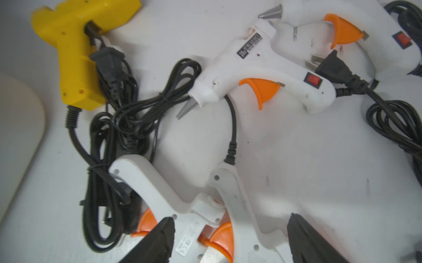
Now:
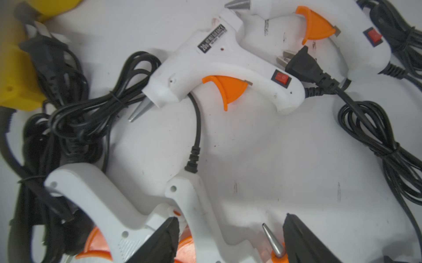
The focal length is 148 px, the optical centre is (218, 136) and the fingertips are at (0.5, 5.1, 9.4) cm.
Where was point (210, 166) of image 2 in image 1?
[244, 160]
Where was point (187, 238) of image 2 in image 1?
[226, 223]
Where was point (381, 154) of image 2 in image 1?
[411, 151]
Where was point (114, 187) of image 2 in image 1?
[161, 177]
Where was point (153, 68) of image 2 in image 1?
[195, 73]
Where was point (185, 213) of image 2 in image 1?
[226, 200]
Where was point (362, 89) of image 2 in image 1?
[391, 89]
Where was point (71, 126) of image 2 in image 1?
[130, 122]
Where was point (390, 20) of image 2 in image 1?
[418, 24]
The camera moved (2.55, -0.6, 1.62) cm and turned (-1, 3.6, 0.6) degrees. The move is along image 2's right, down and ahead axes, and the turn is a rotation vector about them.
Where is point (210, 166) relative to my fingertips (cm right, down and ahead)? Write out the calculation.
Same point in image 1: (244, 160)
Lens distortion: small
With the camera's turn undone = (244, 160) rotated by (1, -3.6, -0.6) degrees = (235, 157)
Disparity in x = 235 - 210 = 25 px
Pixels from centre = 235 - 218 = 17 px
Depth = (focal length * move right - pixels from centre * move ahead) / disparity = (148 * 2.55 - 17 * 1.62) / 25 = (377.4 - 27.54) / 25 = 349.86 / 25 = 14.0 cm
Right of the camera = (x - centre x) * depth / focal length = (210 - 218) * 14.0 / 148 = -0.8 cm
Down from the camera = (y - centre y) * depth / focal length = (166 - 136) * 14.0 / 148 = 2.8 cm
Offset = (right, down, depth) - fingertips = (-0.8, 2.8, 14.0) - (0.5, 5.1, 9.4) = (-1.3, -2.3, 4.6) cm
Between the fingers? no
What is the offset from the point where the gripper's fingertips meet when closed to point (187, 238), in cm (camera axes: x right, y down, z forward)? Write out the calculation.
Same point in image 1: (226, 223)
Lens distortion: small
With the camera's turn undone = (226, 223) rotated by (1, -3.6, -0.6) degrees = (218, 219)
Disparity in x = 218 - 187 = 31 px
Pixels from centre = 218 - 218 = 0 px
Depth = (focal length * move right - pixels from centre * move ahead) / disparity = (148 * 2.55 - 0 * 1.62) / 31 = (377.4 - 0) / 31 = 377.4 / 31 = 12.2 cm
Right of the camera: about -2.6 cm
Down from the camera: about 7.9 cm
Offset = (right, down, depth) - fingertips = (-2.6, 7.9, 12.2) - (0.5, 5.1, 9.4) = (-3.1, 2.8, 2.8) cm
Between the fingers? no
